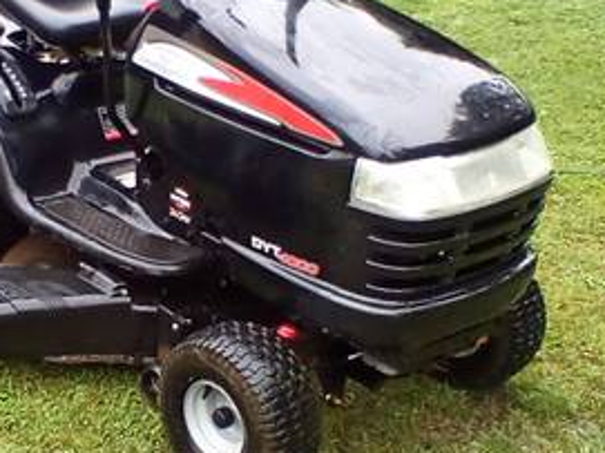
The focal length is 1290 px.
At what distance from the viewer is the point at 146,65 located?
3.04 meters

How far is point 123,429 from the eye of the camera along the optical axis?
3.23 m

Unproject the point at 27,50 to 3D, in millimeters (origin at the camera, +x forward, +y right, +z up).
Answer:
(3750, -811, 523)

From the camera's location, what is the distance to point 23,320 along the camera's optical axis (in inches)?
128

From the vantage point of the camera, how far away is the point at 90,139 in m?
3.69

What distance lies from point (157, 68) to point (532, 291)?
1.12 metres

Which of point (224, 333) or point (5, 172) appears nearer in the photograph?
point (224, 333)

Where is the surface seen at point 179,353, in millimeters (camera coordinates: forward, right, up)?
(2980, -285, -296)

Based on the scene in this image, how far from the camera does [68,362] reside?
339 cm

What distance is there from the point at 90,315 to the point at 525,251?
1.09m

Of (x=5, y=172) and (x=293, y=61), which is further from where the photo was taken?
(x=5, y=172)

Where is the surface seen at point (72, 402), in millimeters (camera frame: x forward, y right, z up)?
(3325, -600, -462)

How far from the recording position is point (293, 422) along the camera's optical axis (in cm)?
283

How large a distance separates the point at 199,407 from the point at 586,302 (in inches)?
59.3

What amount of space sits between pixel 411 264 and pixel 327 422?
0.76 m

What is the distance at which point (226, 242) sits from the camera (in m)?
2.97

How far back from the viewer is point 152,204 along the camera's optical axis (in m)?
3.28

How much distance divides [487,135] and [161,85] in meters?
0.77

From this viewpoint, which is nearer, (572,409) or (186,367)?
(186,367)

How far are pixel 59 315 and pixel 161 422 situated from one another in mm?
382

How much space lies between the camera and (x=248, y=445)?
287cm
